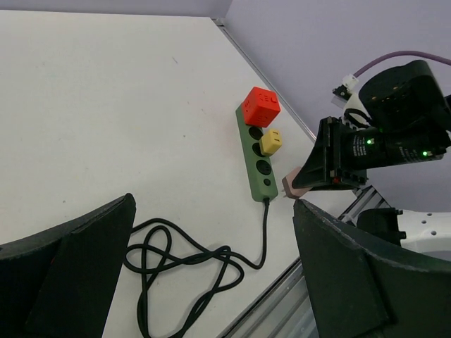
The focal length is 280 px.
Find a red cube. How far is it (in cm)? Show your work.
Pixel: (261, 105)
Edge pixels: (256, 126), (265, 89)
Apparent size = √((265 - 256)² + (126 - 89)²) = 38 px
Actual size ≈ 8.0 cm
Depth = focal length × actual size / apparent size = 280 × 8.0 / 38 = 58.9 cm
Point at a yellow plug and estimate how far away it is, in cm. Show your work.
Pixel: (270, 141)
Edge pixels: (261, 152), (279, 133)
Apparent size = √((279 - 261)² + (152 - 133)²) = 26 px
Actual size ≈ 5.3 cm
Depth = focal length × actual size / apparent size = 280 × 5.3 / 26 = 57.1 cm
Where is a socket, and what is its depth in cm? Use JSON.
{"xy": [261, 175], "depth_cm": 55.9}
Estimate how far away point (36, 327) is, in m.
0.076
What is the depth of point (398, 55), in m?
0.606
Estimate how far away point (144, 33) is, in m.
0.674
